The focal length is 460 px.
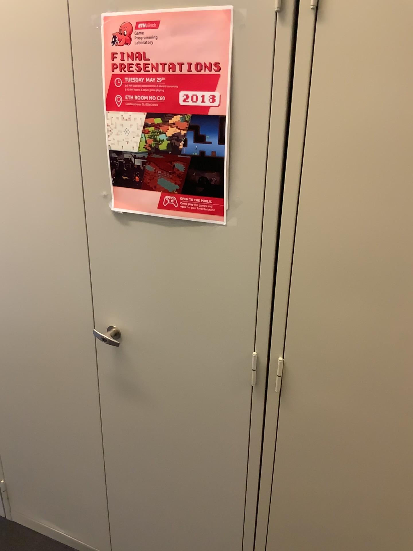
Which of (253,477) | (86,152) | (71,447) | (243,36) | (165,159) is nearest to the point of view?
(243,36)

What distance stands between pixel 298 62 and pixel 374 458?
0.87 m

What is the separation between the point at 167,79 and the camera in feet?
3.13

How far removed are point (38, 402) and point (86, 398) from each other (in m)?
0.21

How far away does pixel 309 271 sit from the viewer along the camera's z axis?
0.97m

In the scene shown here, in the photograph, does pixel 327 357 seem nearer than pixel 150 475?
Yes

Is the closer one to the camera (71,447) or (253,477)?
(253,477)

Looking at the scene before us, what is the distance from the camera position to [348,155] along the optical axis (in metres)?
0.87

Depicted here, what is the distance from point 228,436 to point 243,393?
15 centimetres

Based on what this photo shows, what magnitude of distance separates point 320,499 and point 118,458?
0.62 meters

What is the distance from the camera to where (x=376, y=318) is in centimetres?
94

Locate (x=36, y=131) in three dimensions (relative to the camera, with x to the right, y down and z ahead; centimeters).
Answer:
(-42, -35, 115)

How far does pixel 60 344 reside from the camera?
4.48 feet

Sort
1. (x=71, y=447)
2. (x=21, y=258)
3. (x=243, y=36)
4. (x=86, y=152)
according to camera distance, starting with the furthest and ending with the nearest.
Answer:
(x=71, y=447) > (x=21, y=258) > (x=86, y=152) > (x=243, y=36)

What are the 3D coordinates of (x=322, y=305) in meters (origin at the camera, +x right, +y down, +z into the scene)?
(0.25, 0.08, 0.98)

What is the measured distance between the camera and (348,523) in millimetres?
1136

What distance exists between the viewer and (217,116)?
3.06 feet

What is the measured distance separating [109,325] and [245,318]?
397 millimetres

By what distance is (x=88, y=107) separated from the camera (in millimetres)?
1061

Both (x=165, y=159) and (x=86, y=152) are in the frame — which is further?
(x=86, y=152)

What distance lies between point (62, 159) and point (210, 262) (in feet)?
1.51

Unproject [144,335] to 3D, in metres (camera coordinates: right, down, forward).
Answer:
(-0.16, 0.18, 1.22)

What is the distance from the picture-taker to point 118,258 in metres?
1.17
